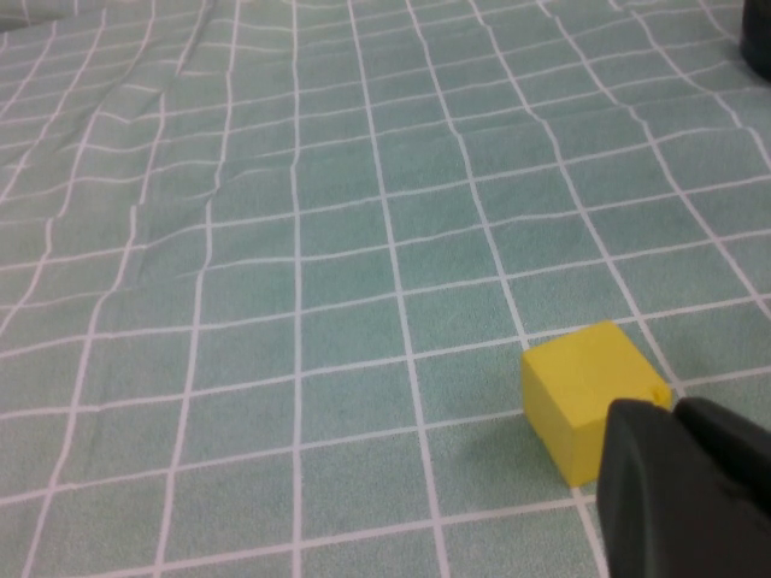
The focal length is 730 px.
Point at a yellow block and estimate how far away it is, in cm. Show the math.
Pixel: (574, 373)
Edges: (535, 430), (646, 361)
Size in pixels = √((646 − 535)² + (430 − 361)²) = 131 px
True size ≈ 4.6 cm
Depth = focal length × true size / size in pixels = 730 × 4.6 / 131 = 25.6 cm
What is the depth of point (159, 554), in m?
0.25
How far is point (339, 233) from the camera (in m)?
0.38
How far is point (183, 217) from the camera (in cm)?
40.9
